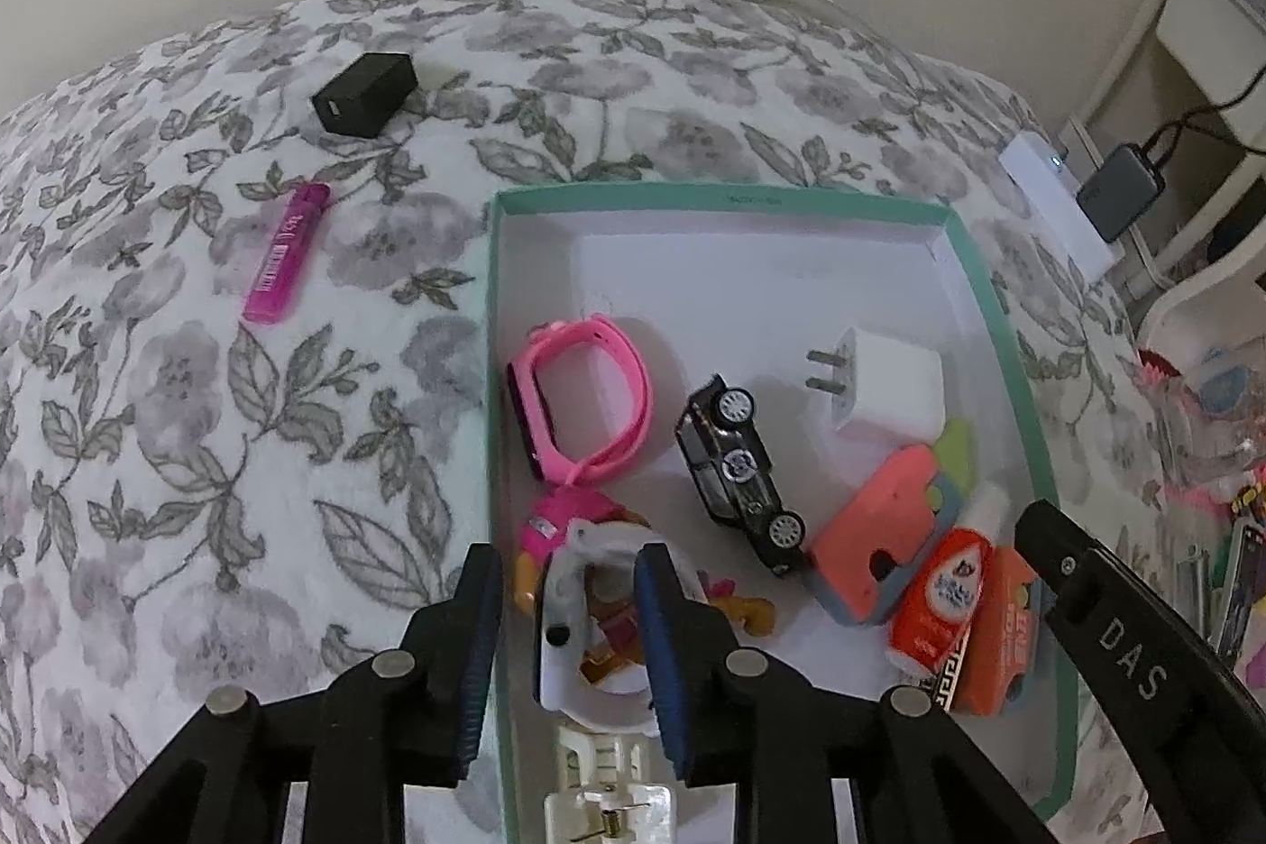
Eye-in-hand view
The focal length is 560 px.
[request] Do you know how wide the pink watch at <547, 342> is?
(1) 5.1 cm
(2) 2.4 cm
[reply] (1) 5.1 cm
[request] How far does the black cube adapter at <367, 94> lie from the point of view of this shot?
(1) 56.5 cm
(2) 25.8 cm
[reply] (2) 25.8 cm
